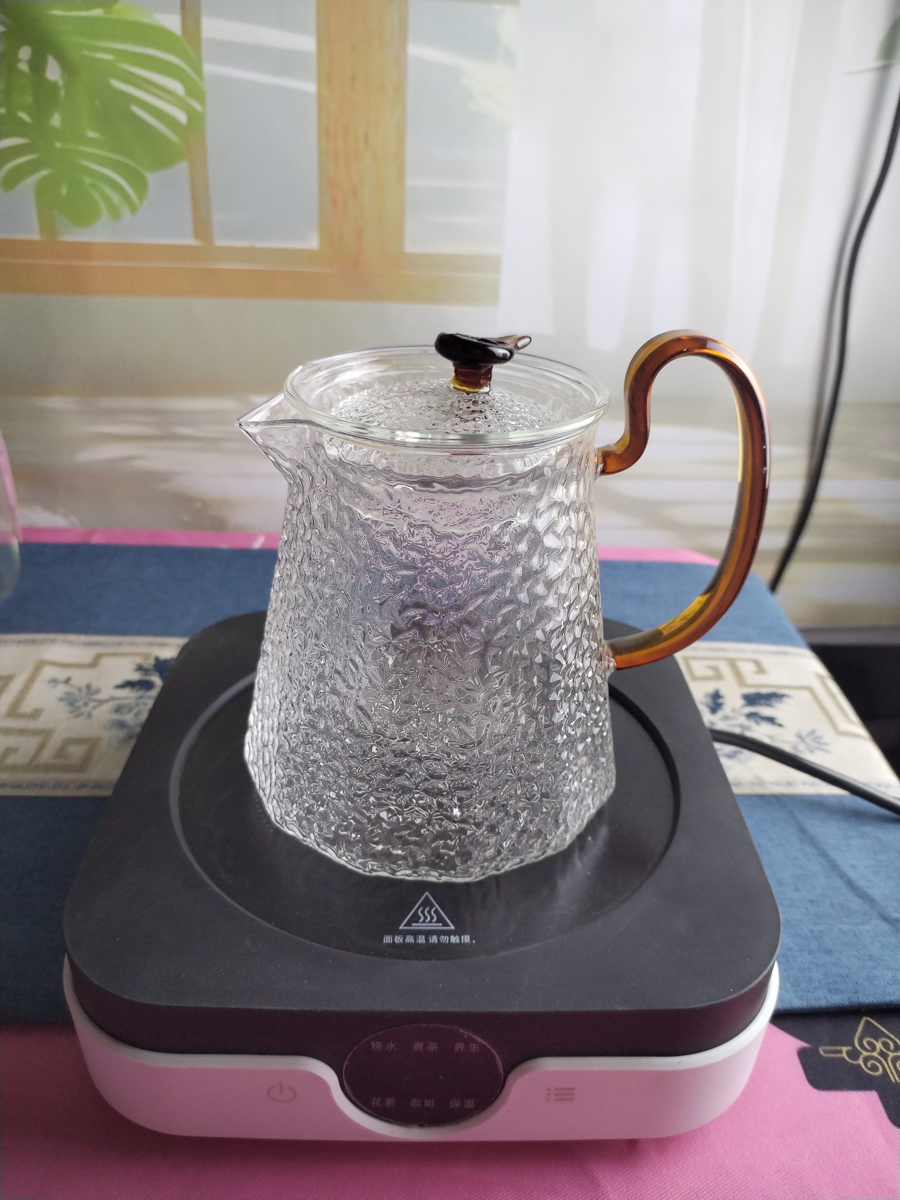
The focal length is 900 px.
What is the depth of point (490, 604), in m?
0.21
